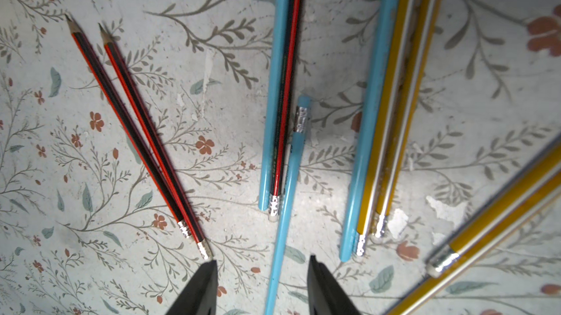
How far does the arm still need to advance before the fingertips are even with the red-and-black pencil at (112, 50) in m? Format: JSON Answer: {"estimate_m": 0.104}
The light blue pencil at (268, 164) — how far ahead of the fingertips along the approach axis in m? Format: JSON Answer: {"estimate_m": 0.059}
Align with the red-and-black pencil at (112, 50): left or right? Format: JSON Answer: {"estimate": "left"}
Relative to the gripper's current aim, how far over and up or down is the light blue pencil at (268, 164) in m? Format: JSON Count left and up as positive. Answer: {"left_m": -0.001, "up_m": 0.016}
